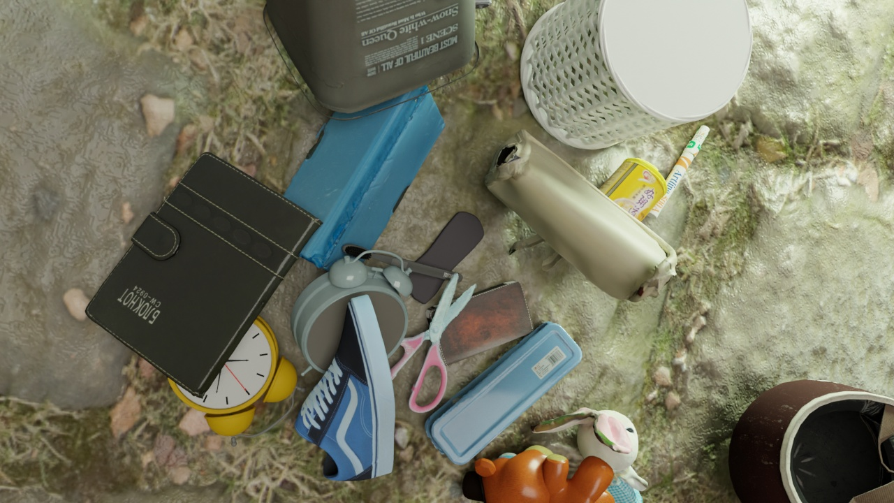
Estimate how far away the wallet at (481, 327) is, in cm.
77.9
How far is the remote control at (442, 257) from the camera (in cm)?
76.8
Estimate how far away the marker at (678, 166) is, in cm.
85.8
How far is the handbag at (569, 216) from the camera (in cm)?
69.7
